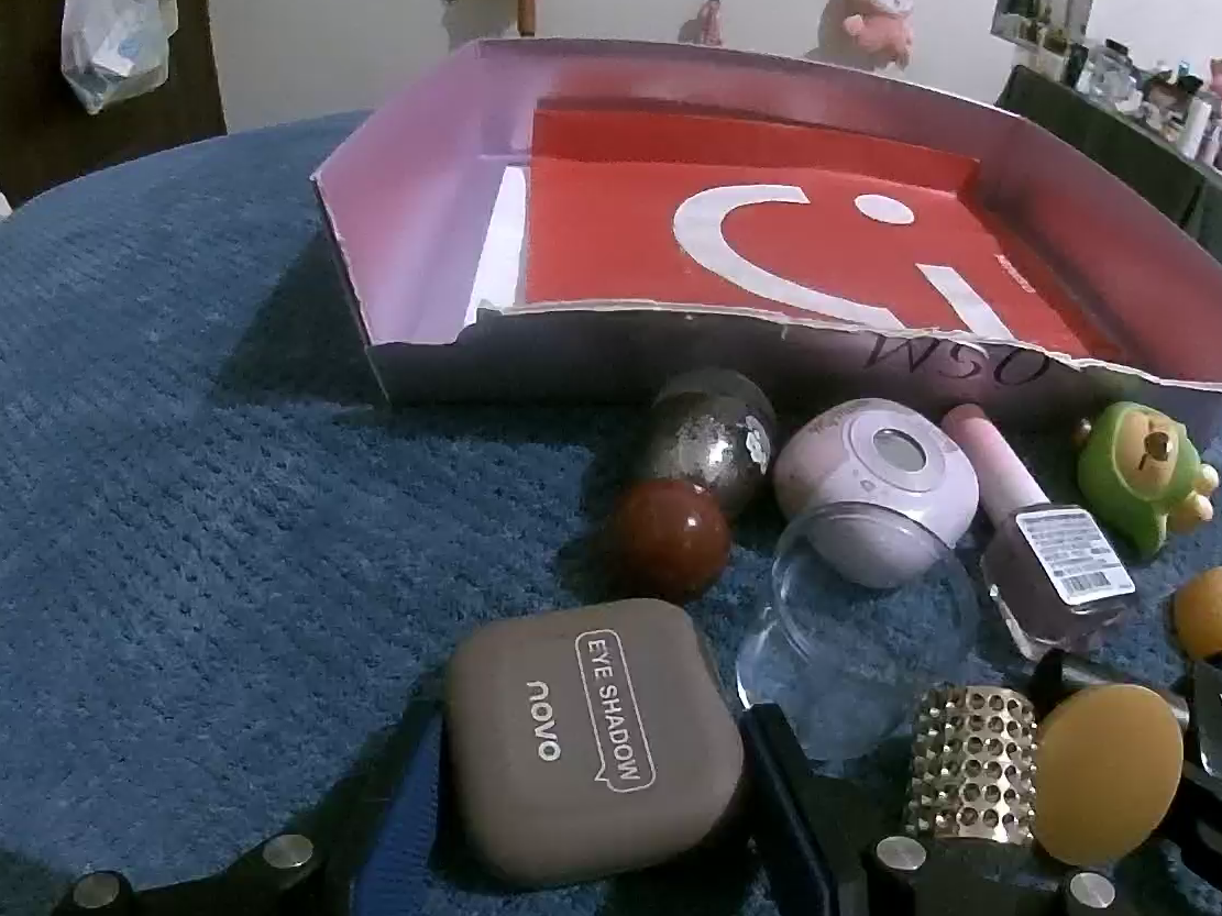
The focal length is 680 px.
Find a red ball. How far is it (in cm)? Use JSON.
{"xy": [671, 538], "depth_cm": 13.2}
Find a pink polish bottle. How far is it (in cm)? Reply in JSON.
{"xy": [1053, 560], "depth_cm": 13.2}
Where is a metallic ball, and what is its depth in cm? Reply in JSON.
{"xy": [711, 433], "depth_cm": 14.5}
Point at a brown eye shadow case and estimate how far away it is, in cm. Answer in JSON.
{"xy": [590, 742], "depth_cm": 10.6}
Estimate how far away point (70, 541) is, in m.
0.149
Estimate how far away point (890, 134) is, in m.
0.298
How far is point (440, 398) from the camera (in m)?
0.178
